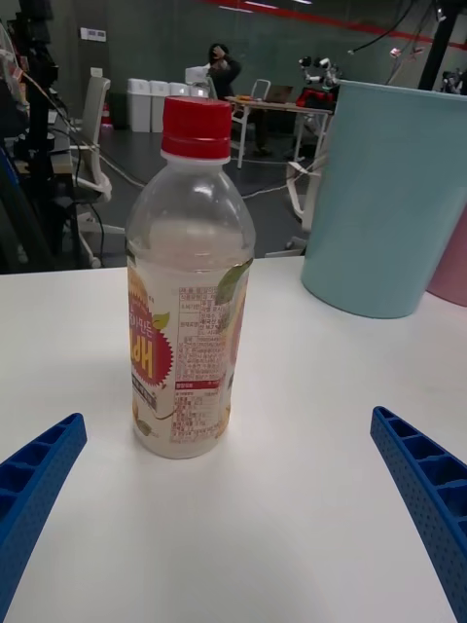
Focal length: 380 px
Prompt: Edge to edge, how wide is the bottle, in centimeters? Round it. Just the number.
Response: 6

